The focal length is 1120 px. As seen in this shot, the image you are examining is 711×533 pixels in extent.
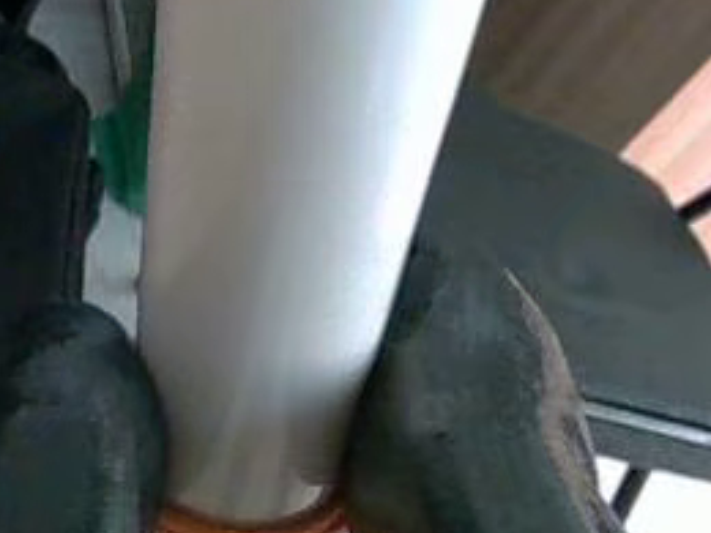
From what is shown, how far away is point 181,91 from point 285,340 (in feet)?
0.067

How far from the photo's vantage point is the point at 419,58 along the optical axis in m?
0.076

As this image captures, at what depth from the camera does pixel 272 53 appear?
7.4 cm

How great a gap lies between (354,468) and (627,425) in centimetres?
77.6

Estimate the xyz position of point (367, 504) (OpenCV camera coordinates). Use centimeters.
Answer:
(0.1, 1.9, 9.1)

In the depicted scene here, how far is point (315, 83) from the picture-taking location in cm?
7.4

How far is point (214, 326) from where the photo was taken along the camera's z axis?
0.086 m

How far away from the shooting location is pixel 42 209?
0.906 m

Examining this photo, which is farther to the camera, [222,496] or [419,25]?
[222,496]

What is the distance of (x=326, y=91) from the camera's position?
75 mm

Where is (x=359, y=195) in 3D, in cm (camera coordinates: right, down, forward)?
(0.0, -0.5, 7.9)

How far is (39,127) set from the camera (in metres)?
0.972

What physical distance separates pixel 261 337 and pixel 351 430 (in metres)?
0.015

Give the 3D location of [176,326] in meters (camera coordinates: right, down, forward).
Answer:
(-0.014, 0.005, 0.088)

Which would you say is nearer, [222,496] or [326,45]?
[326,45]

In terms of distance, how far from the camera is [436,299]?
0.321 feet

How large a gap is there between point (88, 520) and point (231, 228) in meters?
0.023

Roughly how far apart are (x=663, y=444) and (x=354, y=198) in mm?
829

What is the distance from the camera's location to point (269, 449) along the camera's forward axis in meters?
0.094
